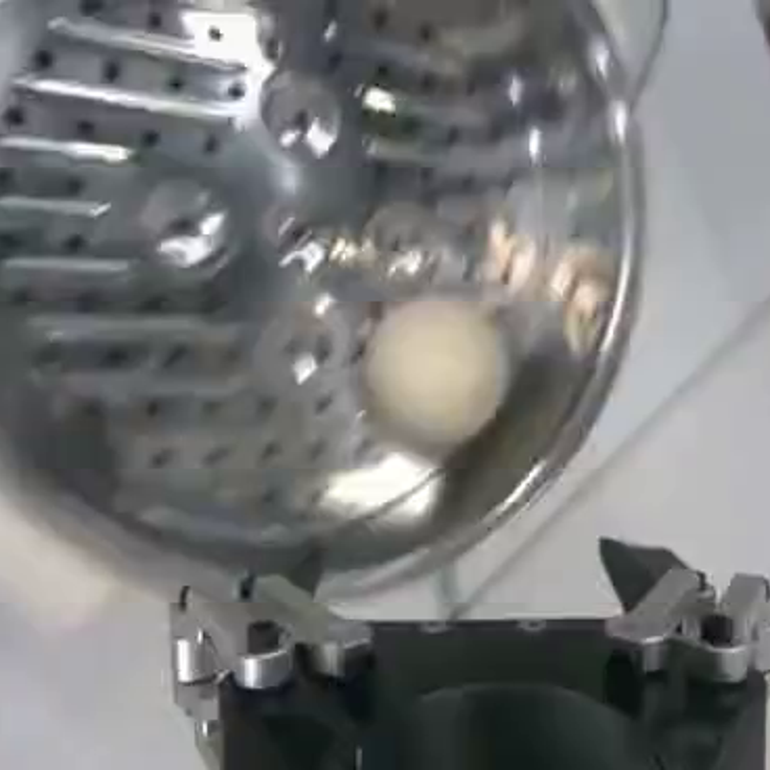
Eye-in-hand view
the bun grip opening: 3 inches
